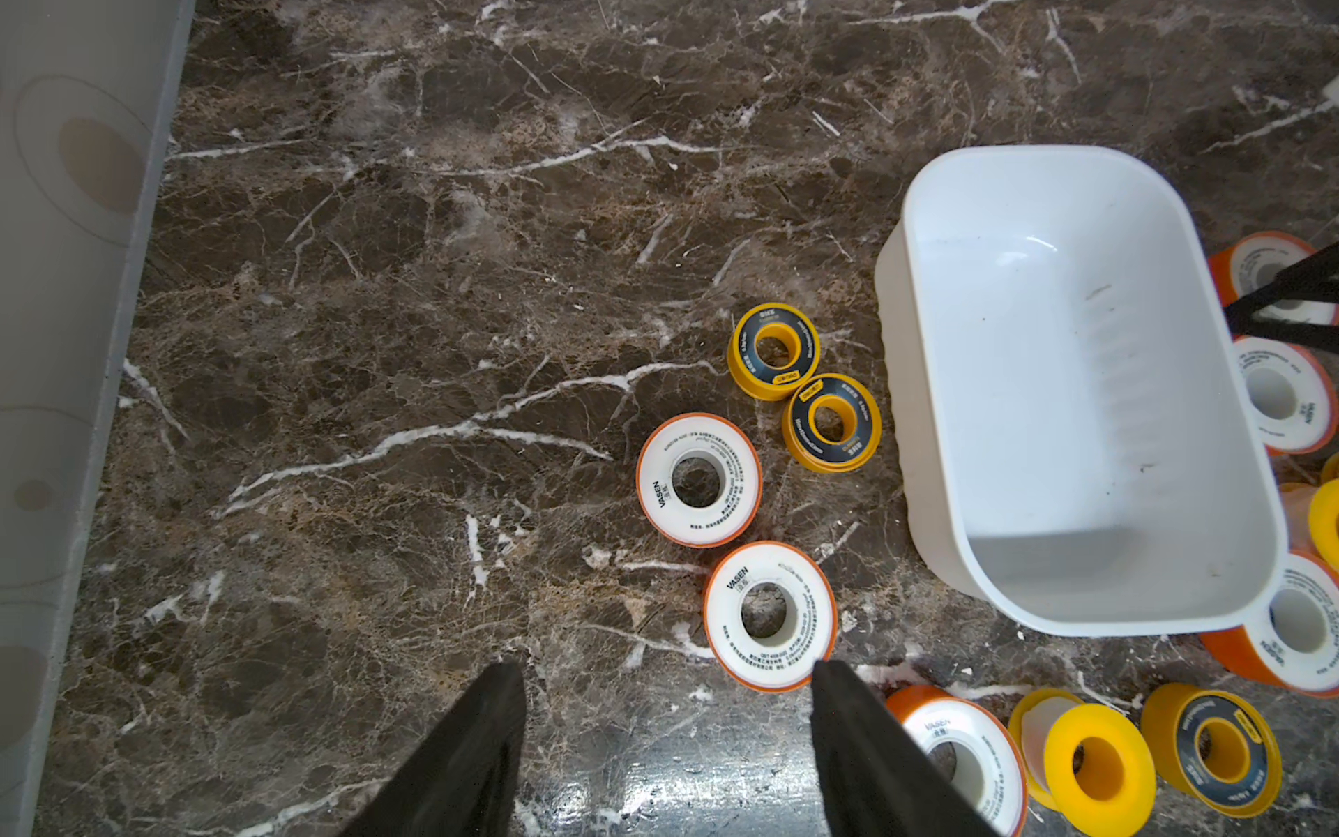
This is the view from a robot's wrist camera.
Q1. The yellow dark-centred spool at (774,321) — how wide is it in reality? (Unit: mm)
A1. 60

Q2. For my lab report, what is the width of the white spool at (769,664)? (Unit: mm)
A2. 71

Q3. Please tell me the depth of the white spool at (769,664) as seen from the camera. (Unit: mm)
A3. 247

